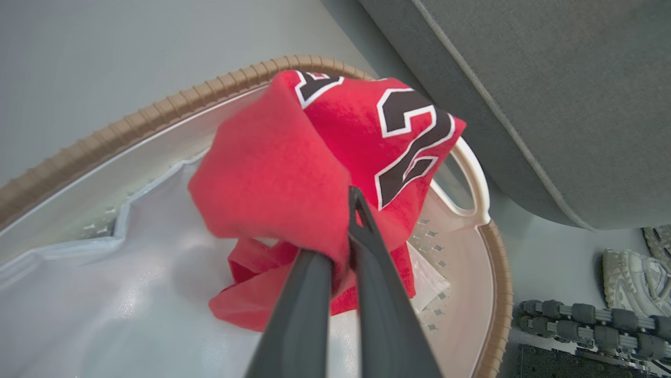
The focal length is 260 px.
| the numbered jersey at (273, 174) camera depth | 3.6 in |
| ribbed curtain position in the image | no ribbed curtain visible |
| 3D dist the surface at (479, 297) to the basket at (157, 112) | 9.3 in |
